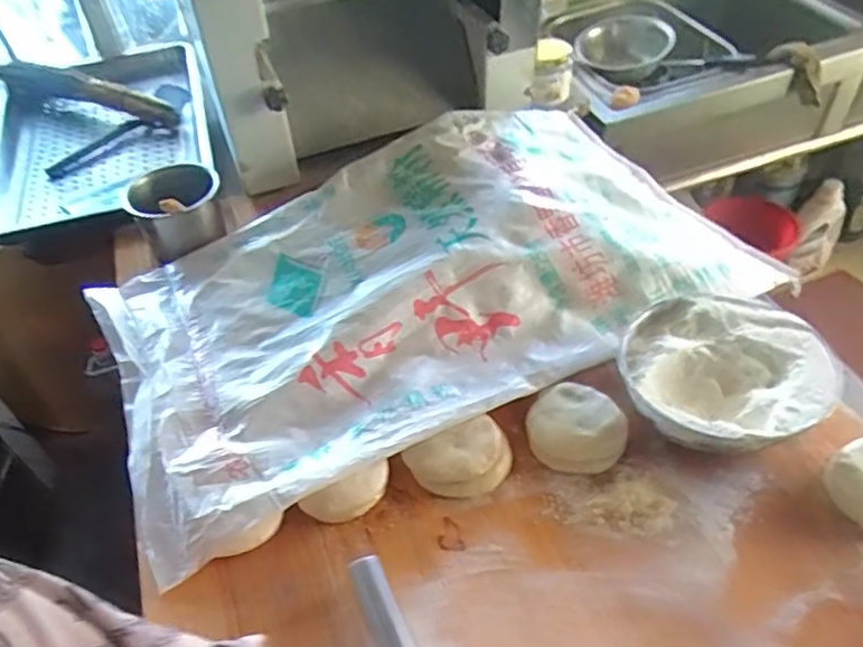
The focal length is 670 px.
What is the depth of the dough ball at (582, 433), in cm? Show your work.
Edges: (525, 428), (628, 428)
Physical size ≈ 10.9 cm
Size in pixels = 628 - 525 = 103 px
Distance = focal length × physical size / size in pixels = 670 × 10.9 / 103 = 70.9 cm
